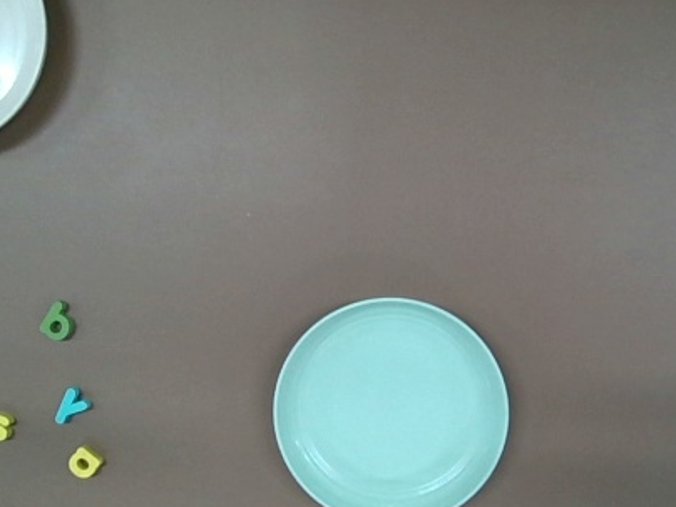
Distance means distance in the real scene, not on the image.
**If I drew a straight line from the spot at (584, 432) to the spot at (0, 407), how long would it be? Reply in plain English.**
About 522 mm.

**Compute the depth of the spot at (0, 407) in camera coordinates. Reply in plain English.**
About 604 mm.

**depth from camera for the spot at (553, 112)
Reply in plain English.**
It's about 532 mm away.

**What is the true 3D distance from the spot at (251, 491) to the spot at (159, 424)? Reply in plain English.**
Estimated: 102 mm.

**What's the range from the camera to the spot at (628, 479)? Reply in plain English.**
Roughly 531 mm from the viewpoint.

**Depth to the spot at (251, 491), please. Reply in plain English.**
About 576 mm from the camera.

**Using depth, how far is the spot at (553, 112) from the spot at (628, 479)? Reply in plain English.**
About 323 mm, straight-line.

